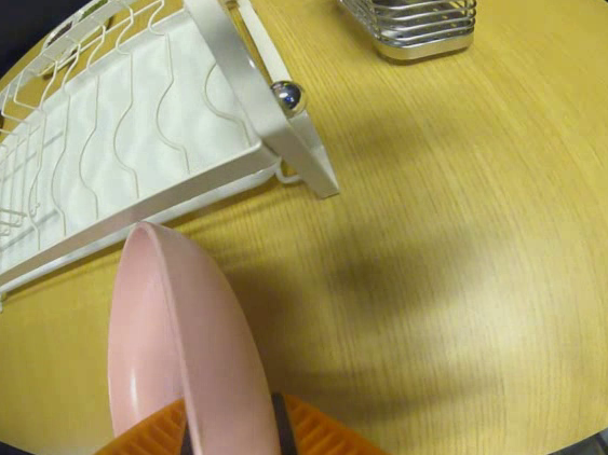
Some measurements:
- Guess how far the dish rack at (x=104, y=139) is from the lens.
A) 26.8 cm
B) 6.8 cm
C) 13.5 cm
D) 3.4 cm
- A)
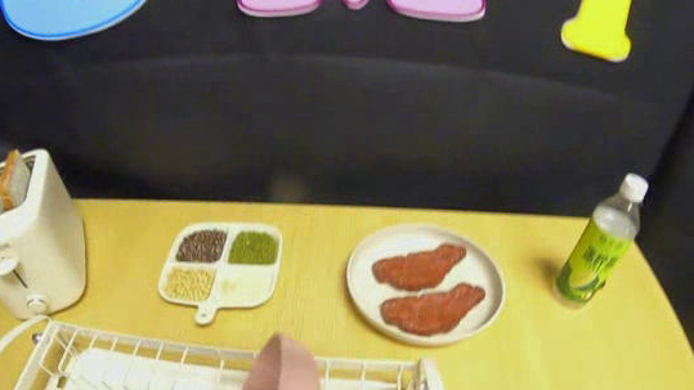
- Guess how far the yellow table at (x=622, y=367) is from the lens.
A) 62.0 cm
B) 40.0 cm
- B)
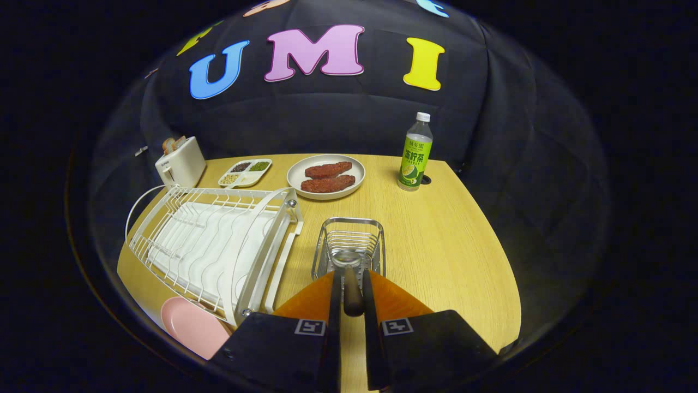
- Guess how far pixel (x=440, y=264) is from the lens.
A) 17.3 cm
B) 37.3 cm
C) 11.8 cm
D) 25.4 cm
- D)
